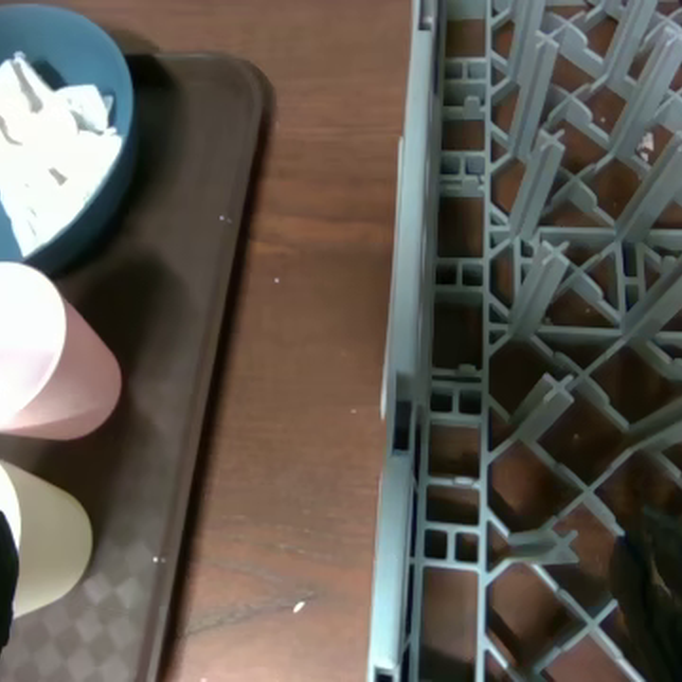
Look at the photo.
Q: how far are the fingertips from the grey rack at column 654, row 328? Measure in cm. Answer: 24.5
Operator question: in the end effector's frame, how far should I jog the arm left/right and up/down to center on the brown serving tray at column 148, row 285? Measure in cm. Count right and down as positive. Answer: [-9.3, 5.0]
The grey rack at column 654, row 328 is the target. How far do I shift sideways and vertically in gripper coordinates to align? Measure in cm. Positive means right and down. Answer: [15.7, 4.0]
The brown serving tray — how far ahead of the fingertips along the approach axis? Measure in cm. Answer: 26.8
